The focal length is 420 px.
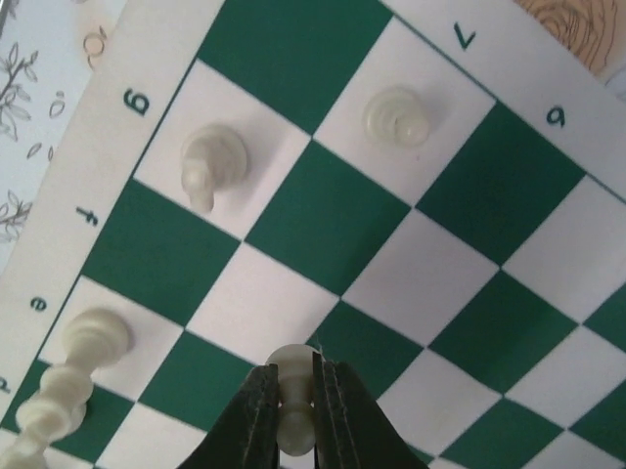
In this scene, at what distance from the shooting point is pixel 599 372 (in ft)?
0.51

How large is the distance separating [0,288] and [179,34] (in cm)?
9.6

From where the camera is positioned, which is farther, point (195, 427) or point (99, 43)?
point (195, 427)

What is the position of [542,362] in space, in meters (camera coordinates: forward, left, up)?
(0.152, -0.082, -0.046)

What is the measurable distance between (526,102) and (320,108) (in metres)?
0.06

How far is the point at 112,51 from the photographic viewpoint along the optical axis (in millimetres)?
105

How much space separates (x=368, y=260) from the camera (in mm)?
132

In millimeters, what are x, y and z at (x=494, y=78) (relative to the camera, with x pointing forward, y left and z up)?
(115, -49, 42)

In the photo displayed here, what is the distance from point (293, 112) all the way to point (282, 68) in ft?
0.04

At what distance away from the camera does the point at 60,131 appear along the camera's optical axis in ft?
0.37

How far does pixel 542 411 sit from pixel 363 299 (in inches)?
3.47

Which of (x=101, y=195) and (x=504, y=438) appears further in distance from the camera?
(x=504, y=438)

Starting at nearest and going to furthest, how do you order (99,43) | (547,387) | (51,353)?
1. (99,43)
2. (51,353)
3. (547,387)

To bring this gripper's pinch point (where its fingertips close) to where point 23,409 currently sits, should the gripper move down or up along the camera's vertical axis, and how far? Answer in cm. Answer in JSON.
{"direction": "down", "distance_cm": 2.3}

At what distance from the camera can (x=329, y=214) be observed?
125 mm

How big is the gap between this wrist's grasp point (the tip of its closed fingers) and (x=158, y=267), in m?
0.06

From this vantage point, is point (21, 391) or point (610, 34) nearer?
point (610, 34)

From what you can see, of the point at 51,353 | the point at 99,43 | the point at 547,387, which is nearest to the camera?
the point at 99,43

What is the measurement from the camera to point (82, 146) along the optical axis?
0.369 ft

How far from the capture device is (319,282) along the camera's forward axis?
0.13 m

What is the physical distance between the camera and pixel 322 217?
0.13m

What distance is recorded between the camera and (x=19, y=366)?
137 mm

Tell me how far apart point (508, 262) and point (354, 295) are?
50mm

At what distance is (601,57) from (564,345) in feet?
0.31

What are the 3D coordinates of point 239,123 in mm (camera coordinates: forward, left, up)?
(114, 20, 30)

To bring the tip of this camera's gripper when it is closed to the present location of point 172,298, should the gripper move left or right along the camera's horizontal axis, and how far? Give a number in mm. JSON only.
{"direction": "left", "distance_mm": 43}

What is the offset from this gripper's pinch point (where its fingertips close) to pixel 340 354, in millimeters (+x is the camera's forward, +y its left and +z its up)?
(50, -12, -7)
